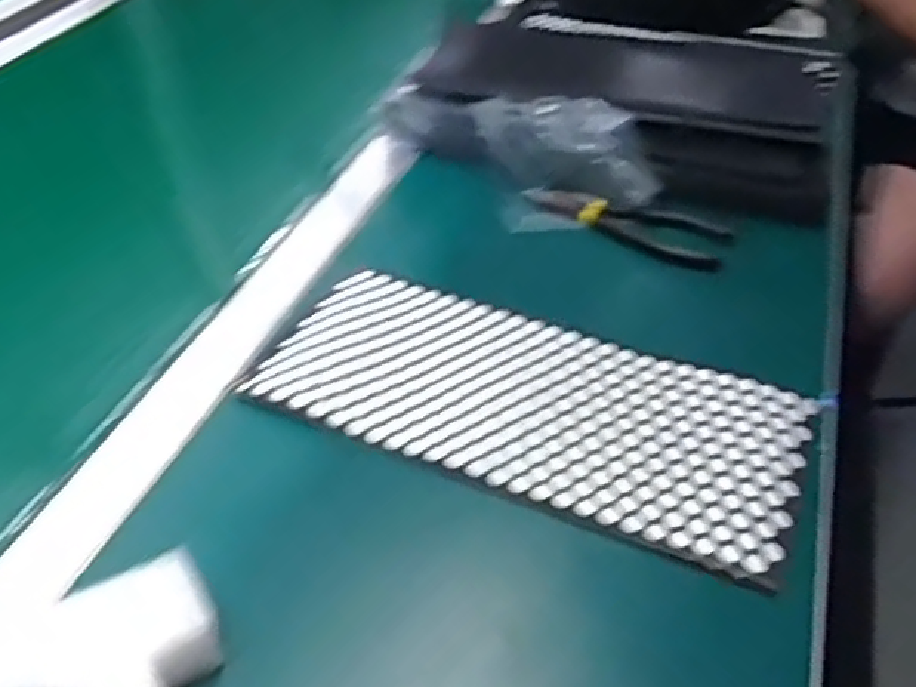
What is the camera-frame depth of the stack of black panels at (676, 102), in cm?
71.3
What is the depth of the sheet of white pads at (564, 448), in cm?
50.9
